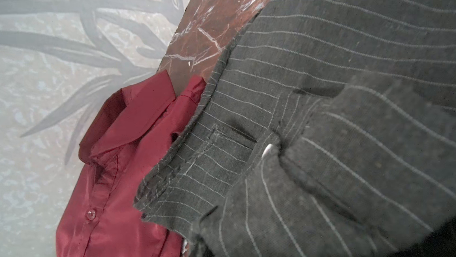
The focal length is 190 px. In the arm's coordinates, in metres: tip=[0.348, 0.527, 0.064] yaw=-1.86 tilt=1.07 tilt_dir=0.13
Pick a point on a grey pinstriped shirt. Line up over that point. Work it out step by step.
Grey pinstriped shirt: pixel (362, 34)
Going straight down, the gripper lands at: (242, 242)
Offset right in the picture ≈ 0.077 m
Offset up in the picture ≈ 0.113 m
Picture right, in the arm's axes = (cos(yaw), sin(yaw)) = (cos(-1.86), sin(-1.86)) = (-0.285, -0.958)
Picture up, in the arm's axes = (-sin(yaw), cos(yaw)) = (0.958, -0.285)
Move = offset right × picture right + offset up × picture up = 0.077 × (-0.285, -0.958) + 0.113 × (0.958, -0.285) = (0.086, -0.106) m
Target = tip + move = (0.348, 0.527) + (0.086, -0.106) = (0.434, 0.421) m
Length of the move = √(0.086² + (-0.106)²) = 0.136 m
Lined up already (within 0.02 m)? 0.136 ≥ 0.02, so no
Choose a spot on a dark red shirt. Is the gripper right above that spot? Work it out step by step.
Dark red shirt: pixel (119, 254)
Going straight down, the gripper lands at: (242, 242)
Offset right in the picture ≈ -0.171 m
Offset up in the picture ≈ -0.012 m
Picture right, in the arm's axes = (cos(yaw), sin(yaw)) = (cos(-1.86), sin(-1.86)) = (-0.285, -0.958)
Picture up, in the arm's axes = (-sin(yaw), cos(yaw)) = (0.958, -0.285)
Move = offset right × picture right + offset up × picture up = -0.171 × (-0.285, -0.958) + (-0.012) × (0.958, -0.285) = (0.037, 0.167) m
Target = tip + move = (0.348, 0.527) + (0.037, 0.167) = (0.385, 0.694) m
Length of the move = √(0.037² + 0.167²) = 0.171 m
Lined up (within 0.02 m)? 0.171 ≥ 0.02, so no
